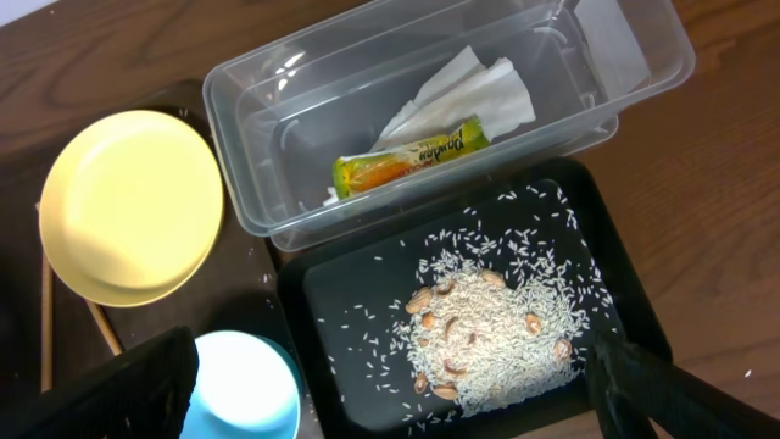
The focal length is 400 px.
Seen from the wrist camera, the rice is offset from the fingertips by 3.4 in to the right.
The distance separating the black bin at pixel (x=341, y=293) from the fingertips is 10.4 in.
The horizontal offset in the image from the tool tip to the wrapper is 0.7 in to the right.
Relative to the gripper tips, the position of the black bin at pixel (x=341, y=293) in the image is higher.
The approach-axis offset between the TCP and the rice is 7.7 in.
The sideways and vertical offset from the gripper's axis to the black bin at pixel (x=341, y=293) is 1.6 in to the left and 5.4 in down.
